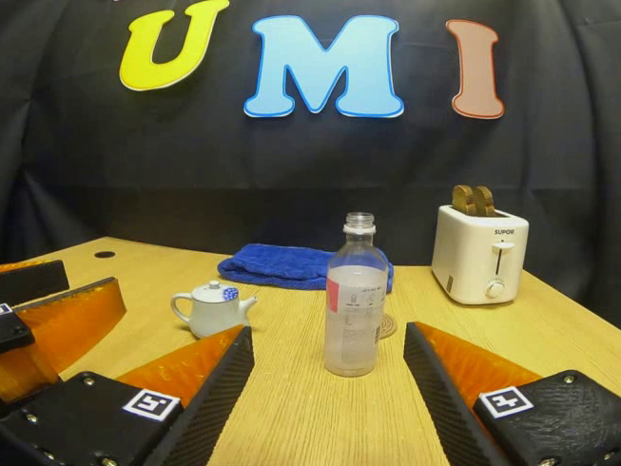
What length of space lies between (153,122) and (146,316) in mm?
530

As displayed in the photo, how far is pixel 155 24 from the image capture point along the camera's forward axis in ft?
1.830

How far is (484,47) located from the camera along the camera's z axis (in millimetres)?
536

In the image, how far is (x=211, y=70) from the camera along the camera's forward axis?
591 mm

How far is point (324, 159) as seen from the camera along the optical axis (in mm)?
625

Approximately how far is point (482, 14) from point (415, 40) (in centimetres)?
26.3

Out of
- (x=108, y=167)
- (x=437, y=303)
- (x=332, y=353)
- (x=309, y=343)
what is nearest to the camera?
(x=332, y=353)

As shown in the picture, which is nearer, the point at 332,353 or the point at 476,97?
the point at 332,353

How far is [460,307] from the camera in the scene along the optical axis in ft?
1.448

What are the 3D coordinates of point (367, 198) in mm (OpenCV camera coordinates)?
(123, -84, 641)

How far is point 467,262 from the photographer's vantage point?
0.424 m

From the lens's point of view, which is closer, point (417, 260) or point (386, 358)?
point (386, 358)

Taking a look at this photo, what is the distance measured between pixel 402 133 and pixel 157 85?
0.609 m

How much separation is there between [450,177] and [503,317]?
1.233 ft

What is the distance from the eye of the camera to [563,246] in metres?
0.613

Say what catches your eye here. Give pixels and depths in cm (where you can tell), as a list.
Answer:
- clear water bottle (356, 297)
- white toaster (479, 254): 40.8 cm
- small white teapot (211, 307): 33.1 cm
- folded blue towel (278, 266): 55.8 cm
- round coaster (388, 325)

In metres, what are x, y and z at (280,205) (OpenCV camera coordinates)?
(-0.067, -0.067, 0.659)

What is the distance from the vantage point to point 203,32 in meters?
0.561
